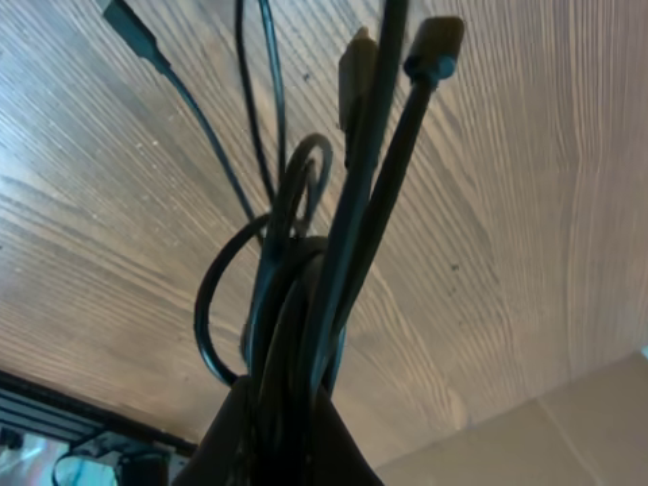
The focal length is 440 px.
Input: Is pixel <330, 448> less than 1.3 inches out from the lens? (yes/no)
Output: No.
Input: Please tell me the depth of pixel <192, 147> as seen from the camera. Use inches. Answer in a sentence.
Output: The range from the camera to pixel <192, 147> is 12.2 inches.
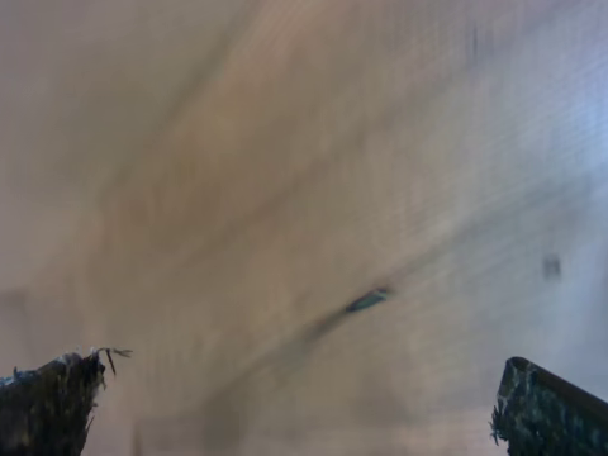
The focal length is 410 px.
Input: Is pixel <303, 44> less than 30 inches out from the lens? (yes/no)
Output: Yes.
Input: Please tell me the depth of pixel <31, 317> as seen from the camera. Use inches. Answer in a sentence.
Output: The range from the camera to pixel <31, 317> is 35.7 inches.
